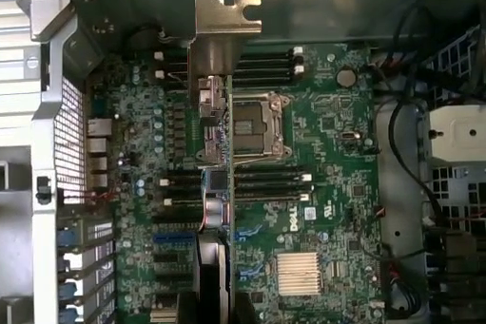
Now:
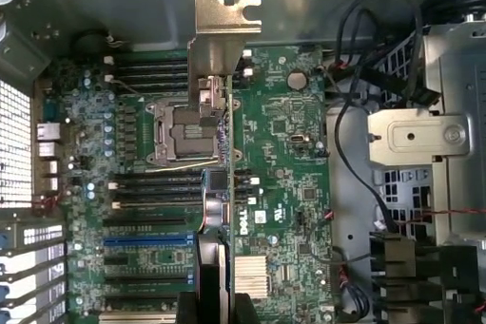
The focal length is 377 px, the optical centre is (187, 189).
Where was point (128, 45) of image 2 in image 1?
[178, 40]
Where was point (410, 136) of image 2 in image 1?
[472, 132]
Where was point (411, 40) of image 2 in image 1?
[469, 37]
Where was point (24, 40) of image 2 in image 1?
[87, 34]
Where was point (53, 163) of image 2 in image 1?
[103, 160]
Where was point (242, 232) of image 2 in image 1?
[292, 228]
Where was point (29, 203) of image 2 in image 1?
[83, 200]
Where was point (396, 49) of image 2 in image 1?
[448, 47]
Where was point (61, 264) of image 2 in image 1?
[109, 262]
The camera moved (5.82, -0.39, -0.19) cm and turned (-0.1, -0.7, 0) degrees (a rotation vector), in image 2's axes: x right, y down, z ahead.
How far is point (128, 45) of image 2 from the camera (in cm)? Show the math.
Same point in image 1: (178, 40)
Lens distortion: small
With the camera's turn undone = (178, 40) rotated by (0.1, 0.7, 0) degrees = (183, 39)
Shift in x = 183 - 128 = 55 px
Pixels from centre = 183 - 187 = -4 px
Depth = (focal length * move right - pixels from centre * move ahead) / shift = (377 * 5.82 - (-4) * (-0.19)) / 55 = (2194.14 - 0.76) / 55 = 2193.38 / 55 = 39.9 cm
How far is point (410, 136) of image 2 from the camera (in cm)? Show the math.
Same point in image 1: (472, 132)
Lens distortion: small
With the camera's turn undone = (472, 132) rotated by (0.1, 0.7, 0) degrees = (479, 131)
Shift in x = 479 - 410 = 69 px
Pixels from centre = 479 - 187 = 292 px
Depth = (focal length * move right - pixels from centre * move ahead) / shift = (377 * 5.82 - 292 * (-0.19)) / 69 = (2194.14 - (-55.48)) / 69 = 2249.62 / 69 = 32.6 cm
